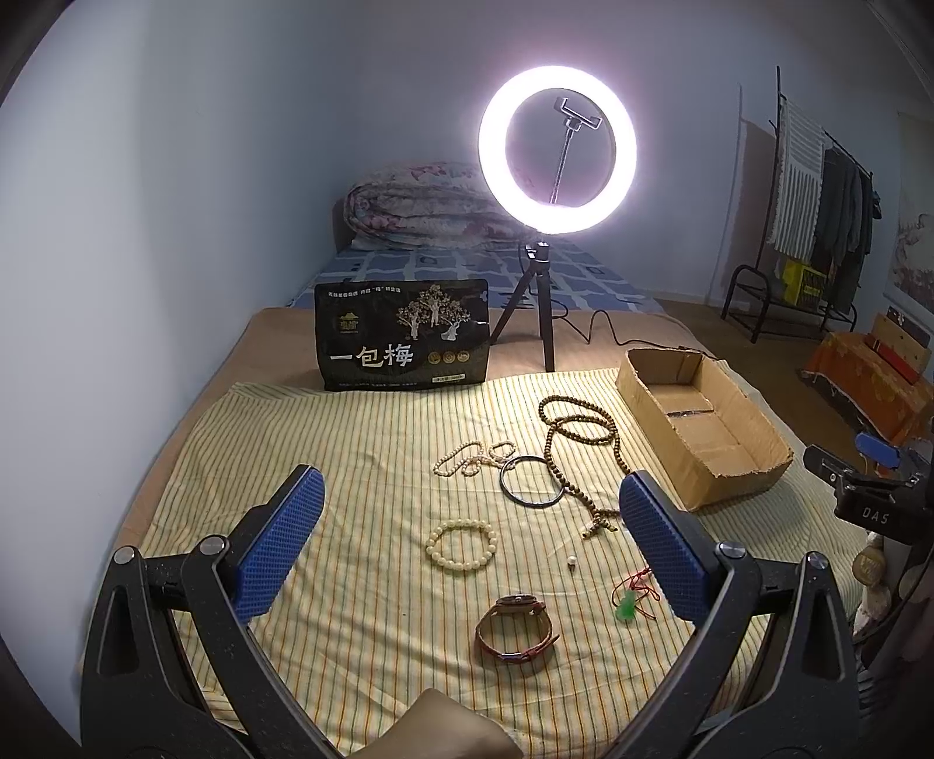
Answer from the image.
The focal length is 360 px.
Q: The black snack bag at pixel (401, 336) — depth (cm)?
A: 47.4
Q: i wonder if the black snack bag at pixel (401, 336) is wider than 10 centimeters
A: Yes.
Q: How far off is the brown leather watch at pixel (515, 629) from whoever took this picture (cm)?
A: 23.0
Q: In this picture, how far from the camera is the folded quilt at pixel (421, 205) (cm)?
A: 117.2
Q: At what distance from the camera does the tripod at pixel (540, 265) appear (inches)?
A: 20.9
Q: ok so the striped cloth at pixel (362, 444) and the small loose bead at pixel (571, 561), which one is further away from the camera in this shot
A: striped cloth
